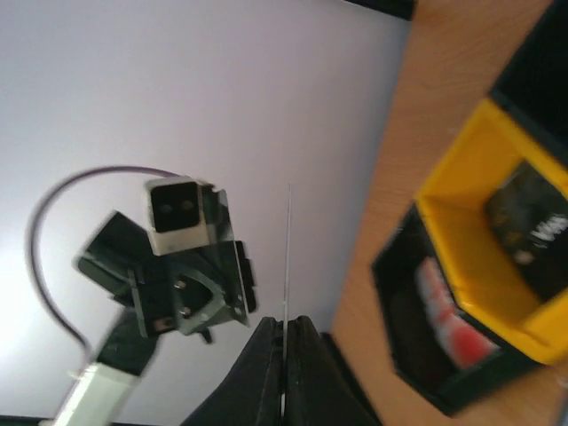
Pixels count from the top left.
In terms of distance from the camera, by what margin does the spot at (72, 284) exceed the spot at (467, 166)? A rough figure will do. approx. 36 cm
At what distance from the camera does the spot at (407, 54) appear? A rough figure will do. approx. 63 cm
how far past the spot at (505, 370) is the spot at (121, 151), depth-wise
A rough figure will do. approx. 41 cm
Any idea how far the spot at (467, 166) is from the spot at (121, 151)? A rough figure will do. approx. 61 cm
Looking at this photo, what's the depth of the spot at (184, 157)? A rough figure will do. approx. 70 cm
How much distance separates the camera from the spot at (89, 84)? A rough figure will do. approx. 65 cm
